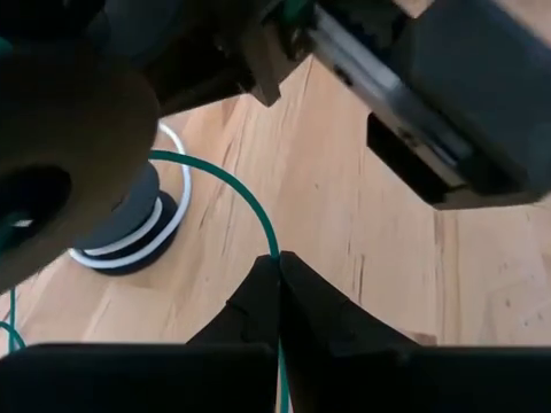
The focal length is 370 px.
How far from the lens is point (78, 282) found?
0.21m

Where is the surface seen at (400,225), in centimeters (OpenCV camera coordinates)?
(6.7, 1.0, 20.8)

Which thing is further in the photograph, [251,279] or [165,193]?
[165,193]

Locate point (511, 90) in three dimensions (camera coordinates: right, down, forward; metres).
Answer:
(0.033, -0.016, 0.055)

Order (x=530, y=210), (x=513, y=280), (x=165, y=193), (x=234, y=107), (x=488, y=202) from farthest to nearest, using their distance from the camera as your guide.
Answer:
(x=234, y=107) → (x=165, y=193) → (x=530, y=210) → (x=513, y=280) → (x=488, y=202)

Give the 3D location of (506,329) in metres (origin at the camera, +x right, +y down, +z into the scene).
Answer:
(0.100, 0.054, 0.169)

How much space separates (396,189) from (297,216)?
59mm

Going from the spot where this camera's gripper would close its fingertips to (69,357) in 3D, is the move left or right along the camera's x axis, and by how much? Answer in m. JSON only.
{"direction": "left", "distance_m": 0.019}

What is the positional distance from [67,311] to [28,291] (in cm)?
3.6

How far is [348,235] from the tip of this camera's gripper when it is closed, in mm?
106

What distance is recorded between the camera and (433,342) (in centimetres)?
17.0

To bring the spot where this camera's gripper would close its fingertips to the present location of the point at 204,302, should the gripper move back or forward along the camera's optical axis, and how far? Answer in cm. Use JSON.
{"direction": "forward", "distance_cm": 8.7}

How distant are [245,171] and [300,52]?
0.521 ft

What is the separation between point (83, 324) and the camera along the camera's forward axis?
0.650ft

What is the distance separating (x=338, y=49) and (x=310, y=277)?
0.05m

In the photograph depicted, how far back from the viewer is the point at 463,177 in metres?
0.08

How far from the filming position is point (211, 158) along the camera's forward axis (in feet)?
0.86

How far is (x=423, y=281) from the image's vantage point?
0.19 m

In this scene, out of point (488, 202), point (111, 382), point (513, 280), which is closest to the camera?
point (111, 382)

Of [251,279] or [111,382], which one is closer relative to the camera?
[111,382]

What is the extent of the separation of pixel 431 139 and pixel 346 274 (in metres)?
0.13

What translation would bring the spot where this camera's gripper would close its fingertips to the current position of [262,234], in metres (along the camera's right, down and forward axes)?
(-0.009, -0.004, 0.107)

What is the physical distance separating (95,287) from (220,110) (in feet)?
0.53

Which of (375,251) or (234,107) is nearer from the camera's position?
(375,251)

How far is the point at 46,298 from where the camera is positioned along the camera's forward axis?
212mm

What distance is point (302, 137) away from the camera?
0.856 feet

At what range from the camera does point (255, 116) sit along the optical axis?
0.28m
